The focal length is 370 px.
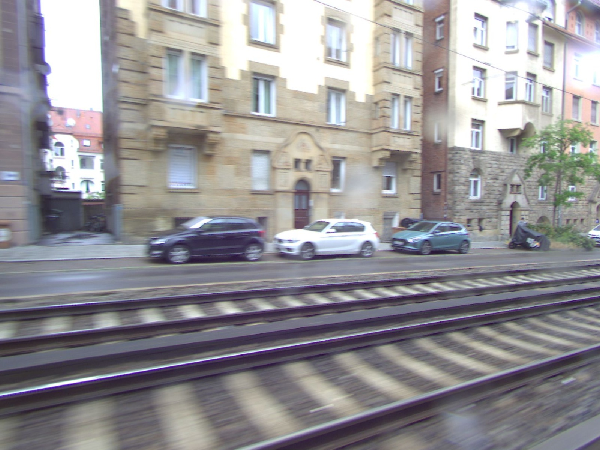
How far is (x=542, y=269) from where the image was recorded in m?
12.6

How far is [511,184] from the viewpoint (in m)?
27.6

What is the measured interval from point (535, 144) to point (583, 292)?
20.7 m

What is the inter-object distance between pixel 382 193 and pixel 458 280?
12067 millimetres

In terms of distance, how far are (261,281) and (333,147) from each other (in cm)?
1339

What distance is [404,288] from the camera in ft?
23.4

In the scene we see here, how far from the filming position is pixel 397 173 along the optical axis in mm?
21914

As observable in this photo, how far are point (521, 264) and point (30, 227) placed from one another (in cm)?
1766

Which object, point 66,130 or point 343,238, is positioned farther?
point 66,130

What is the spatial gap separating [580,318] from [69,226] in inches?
1154

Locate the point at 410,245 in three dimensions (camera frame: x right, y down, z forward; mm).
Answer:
(4812, 856, 16391)

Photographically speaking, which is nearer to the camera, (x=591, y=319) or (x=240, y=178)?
(x=591, y=319)

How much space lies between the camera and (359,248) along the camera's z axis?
47.4 feet

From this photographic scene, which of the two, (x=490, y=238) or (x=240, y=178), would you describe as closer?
(x=240, y=178)

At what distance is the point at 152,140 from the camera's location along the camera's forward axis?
14353mm

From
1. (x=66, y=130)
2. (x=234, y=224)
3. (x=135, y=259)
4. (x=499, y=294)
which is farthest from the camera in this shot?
(x=66, y=130)

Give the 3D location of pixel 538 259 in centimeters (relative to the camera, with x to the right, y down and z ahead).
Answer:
(869, 122, 1386)

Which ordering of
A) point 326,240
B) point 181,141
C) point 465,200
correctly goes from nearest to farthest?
point 326,240
point 181,141
point 465,200

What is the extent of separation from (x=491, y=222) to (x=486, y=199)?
1714 millimetres

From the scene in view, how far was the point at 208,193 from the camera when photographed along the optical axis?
1603cm

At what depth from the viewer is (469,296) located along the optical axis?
6.79 meters

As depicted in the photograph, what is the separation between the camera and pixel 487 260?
14.2 metres

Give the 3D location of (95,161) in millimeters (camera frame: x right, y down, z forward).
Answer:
(-31476, -9401, 55608)
